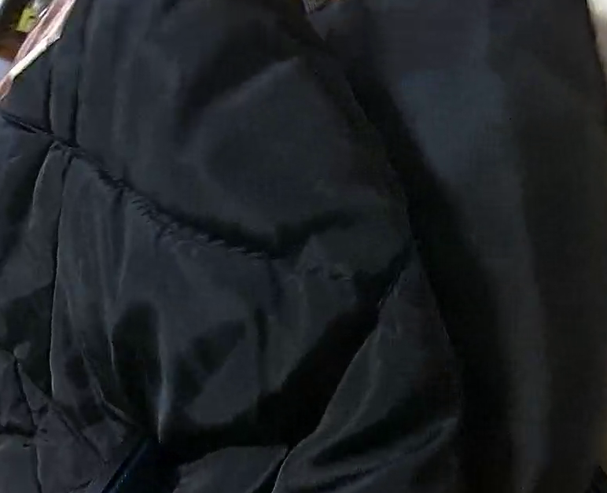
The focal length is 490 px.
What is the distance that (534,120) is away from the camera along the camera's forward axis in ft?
0.23

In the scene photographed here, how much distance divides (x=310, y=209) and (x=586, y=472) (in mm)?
60

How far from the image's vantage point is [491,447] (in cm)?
6.5

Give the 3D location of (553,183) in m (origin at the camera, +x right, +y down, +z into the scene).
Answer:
(0.038, -0.011, 0.067)

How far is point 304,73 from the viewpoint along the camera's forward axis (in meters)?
0.07

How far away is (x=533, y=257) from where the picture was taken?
65 mm

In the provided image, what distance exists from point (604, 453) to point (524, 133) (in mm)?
56

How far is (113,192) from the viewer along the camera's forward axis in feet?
0.31

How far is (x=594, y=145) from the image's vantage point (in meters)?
0.07

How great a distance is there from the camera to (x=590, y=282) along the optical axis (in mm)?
64

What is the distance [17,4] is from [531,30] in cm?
230.9

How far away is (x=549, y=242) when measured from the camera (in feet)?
0.21

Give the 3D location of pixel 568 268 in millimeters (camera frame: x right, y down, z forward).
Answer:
(39, 2, 65)

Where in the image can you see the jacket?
(233, 251)

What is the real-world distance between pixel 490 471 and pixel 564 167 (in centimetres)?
4.9
